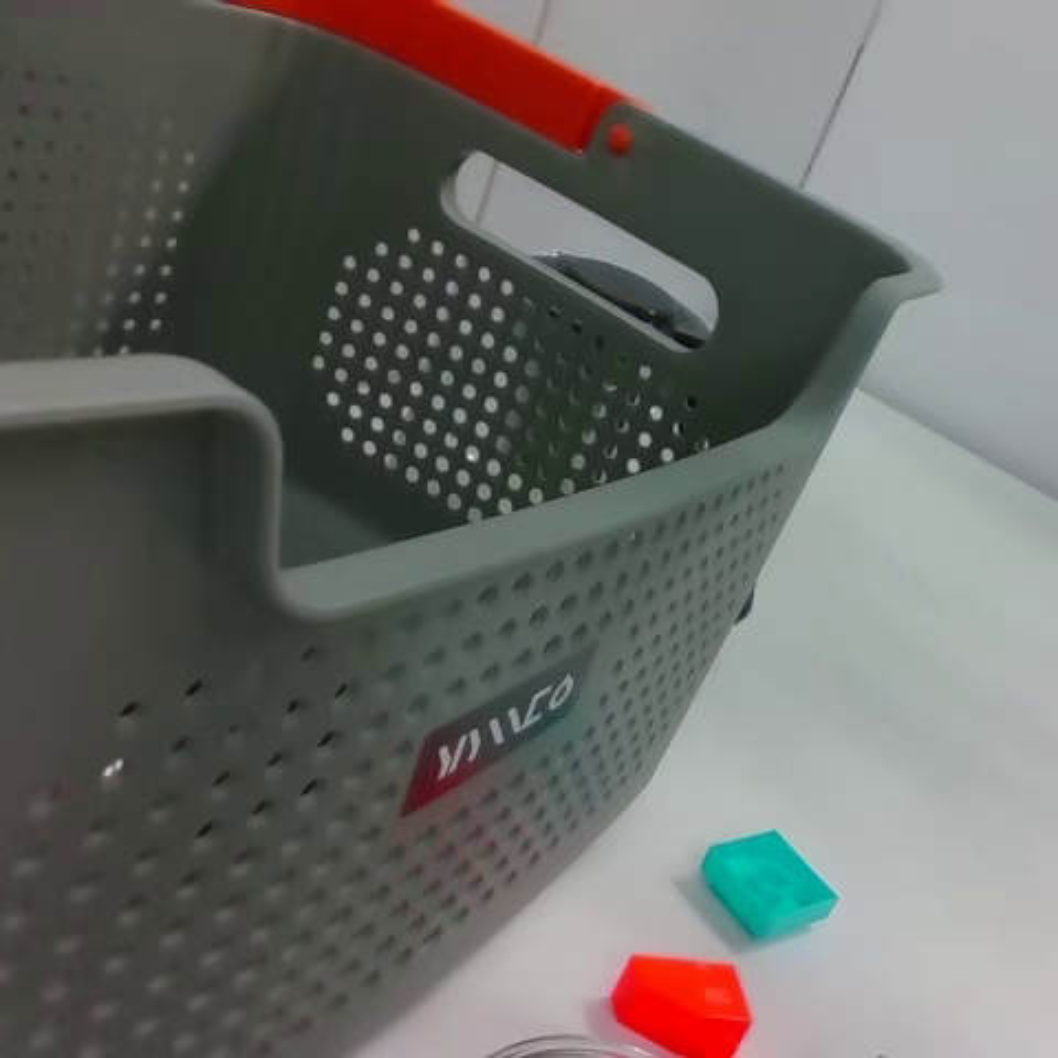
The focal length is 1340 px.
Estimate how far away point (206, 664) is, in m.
0.181
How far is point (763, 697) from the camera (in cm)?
53.6
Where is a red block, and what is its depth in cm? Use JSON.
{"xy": [686, 1003], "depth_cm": 35.3}
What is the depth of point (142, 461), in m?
0.149
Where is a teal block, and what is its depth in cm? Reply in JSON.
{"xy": [765, 882], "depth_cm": 41.7}
